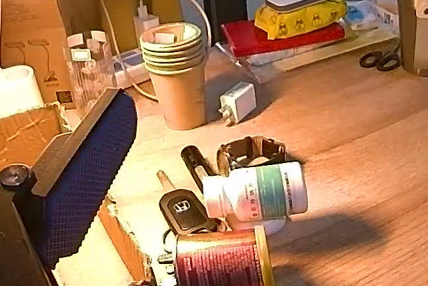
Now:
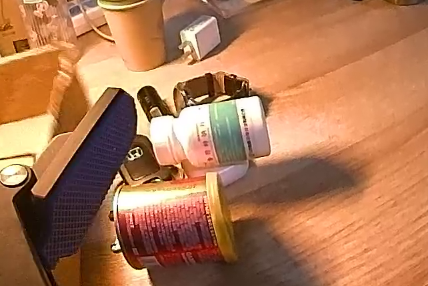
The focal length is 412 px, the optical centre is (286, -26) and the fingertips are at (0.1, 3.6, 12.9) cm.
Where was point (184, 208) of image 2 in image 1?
[236, 255]
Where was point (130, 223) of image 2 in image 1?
[188, 266]
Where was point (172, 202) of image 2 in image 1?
[225, 250]
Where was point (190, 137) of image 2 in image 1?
[239, 196]
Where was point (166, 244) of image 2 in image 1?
[218, 285]
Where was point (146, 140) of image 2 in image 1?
[192, 195]
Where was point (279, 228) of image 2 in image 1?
[311, 274]
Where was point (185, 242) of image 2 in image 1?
[235, 284]
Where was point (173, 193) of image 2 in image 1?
[226, 242]
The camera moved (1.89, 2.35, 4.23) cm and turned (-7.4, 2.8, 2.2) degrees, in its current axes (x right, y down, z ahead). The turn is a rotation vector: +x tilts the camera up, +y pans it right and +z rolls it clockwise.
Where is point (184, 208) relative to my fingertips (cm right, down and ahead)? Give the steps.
Match in image 1: (236, 255)
Lens distortion: too large to triangulate
Estimated depth ≈ 18.8 cm
Right of the camera ≈ -5.4 cm
Down from the camera ≈ 12.4 cm
From the fingertips = (right, down, depth) - fingertips = (-5.4, 12.4, 18.8) - (0.1, 3.6, 12.9) = (-5.5, 8.8, 5.9) cm
Would closing now pinch that exact spot? no
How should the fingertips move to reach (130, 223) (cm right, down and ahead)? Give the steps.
Match in image 1: (188, 266)
Lens distortion: too large to triangulate
Estimated depth ≈ 17.8 cm
Right of the camera ≈ -8.3 cm
Down from the camera ≈ 13.2 cm
From the fingertips = (right, down, depth) - fingertips = (-8.3, 13.2, 17.8) - (0.1, 3.6, 12.9) = (-8.4, 9.6, 4.9) cm
Would closing now pinch that exact spot? no
